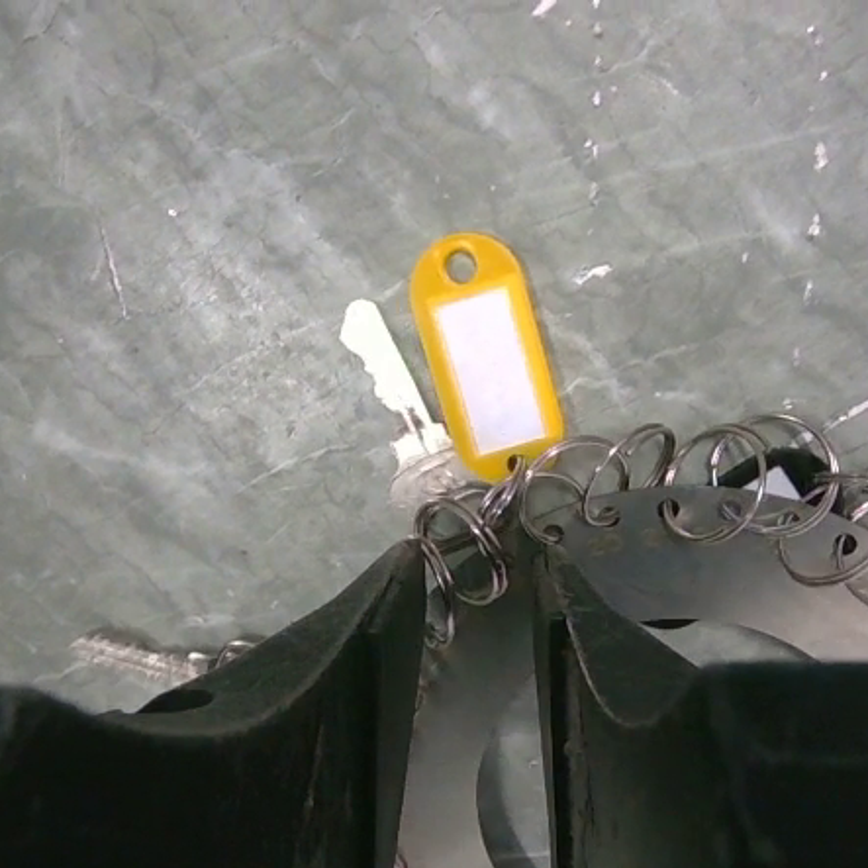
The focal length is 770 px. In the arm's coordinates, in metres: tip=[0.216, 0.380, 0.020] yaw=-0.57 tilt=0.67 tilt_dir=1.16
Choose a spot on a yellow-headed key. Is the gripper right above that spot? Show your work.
Yellow-headed key: at (469, 292)
Going straight down, the gripper lands at: (495, 545)
Gap right in the picture ~ -0.005 m
Gap up in the picture ~ 0.049 m
Picture right, in the arm's axes = (cos(yaw), sin(yaw)) = (cos(-0.57), sin(-0.57)) = (0.842, -0.540)
Picture up, in the arm's axes = (-sin(yaw), cos(yaw)) = (0.540, 0.842)
Move = gap right * picture right + gap up * picture up = -0.005 * (0.842, -0.540) + 0.049 * (0.540, 0.842) = (0.022, 0.044) m
Target = tip + move = (0.216, 0.380) + (0.022, 0.044) = (0.238, 0.424) m
Distance to move = sqrt(0.022**2 + 0.044**2) = 0.049 m
Lined up (within 0.02 m)? 0.049 >= 0.02, so no
